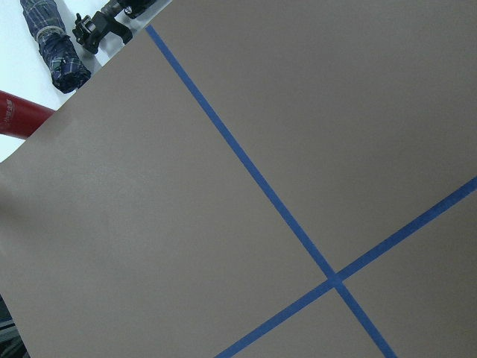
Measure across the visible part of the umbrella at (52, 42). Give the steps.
Actual span: about 5.1 cm
Endpoints: (40, 48), (67, 35)
Span in pixels = sqrt((67 - 40)^2 + (48 - 35)^2) = 30 px
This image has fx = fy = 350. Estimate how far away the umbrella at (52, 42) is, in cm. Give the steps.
Distance = focal length * actual span / span in pixels = 350 * 5.1 / 30 = 59.5 cm
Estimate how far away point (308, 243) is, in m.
0.381
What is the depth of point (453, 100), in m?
0.354
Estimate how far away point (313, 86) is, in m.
0.397
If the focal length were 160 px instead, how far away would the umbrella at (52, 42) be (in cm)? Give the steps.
Distance = focal length * actual span / span in pixels = 160 * 5.1 / 30 = 27.2 cm
